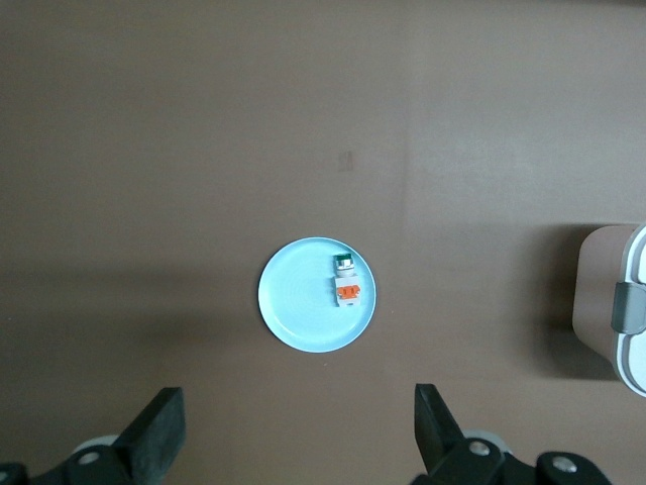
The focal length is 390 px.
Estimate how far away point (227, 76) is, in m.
0.600
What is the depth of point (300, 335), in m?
0.637
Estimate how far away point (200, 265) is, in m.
0.630
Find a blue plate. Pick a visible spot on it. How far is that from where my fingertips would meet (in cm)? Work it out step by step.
Where the fingertips would meet: pixel (301, 395), depth ~ 16.4 cm
Blue plate: pixel (301, 312), depth ~ 63.4 cm
Ahead = object depth - fingertip depth = 63.4 - 16.4 = 47.0 cm
Right of the fingertips ~ -3.0 cm
Down from the fingertips ~ 4.4 cm
Straight-line distance = sqrt(ahead**2 + right**2 + down**2) = sqrt(47.0**2 + (-3.0)**2 + 4.4**2) = 47.3 cm
